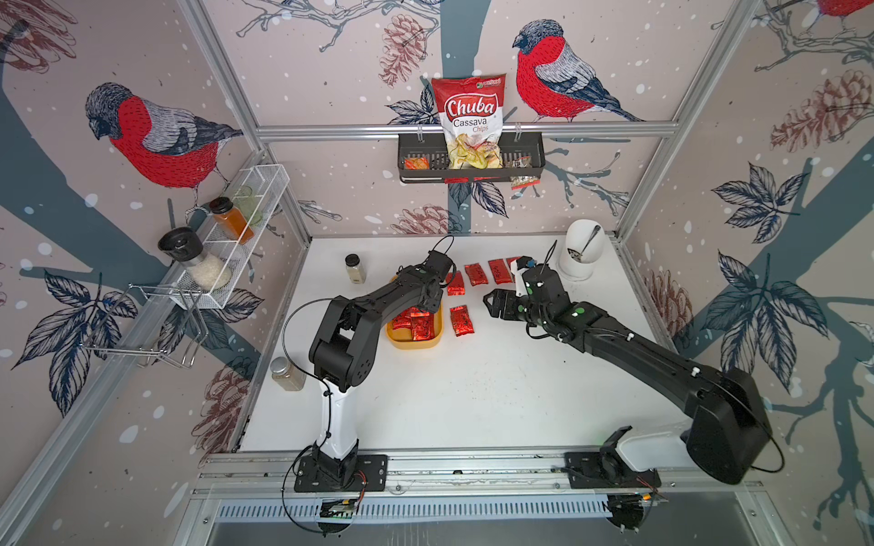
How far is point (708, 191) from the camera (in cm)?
85.4
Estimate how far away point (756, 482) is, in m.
0.741
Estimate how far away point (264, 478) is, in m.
0.754
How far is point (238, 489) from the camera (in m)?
0.732
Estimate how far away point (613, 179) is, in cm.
112.2
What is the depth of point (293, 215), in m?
1.165
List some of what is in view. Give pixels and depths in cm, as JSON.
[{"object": "metal spoon", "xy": [577, 256], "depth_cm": 110.2}, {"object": "green item on shelf", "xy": [248, 204], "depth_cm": 76.8}, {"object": "white utensil cup", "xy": [583, 243], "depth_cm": 104.2}, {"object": "black lid rice jar", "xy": [208, 272], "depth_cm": 66.1}, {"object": "black cap spice jar", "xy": [354, 266], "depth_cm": 103.3}, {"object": "orange spice bottle", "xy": [232, 224], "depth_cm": 74.6}]
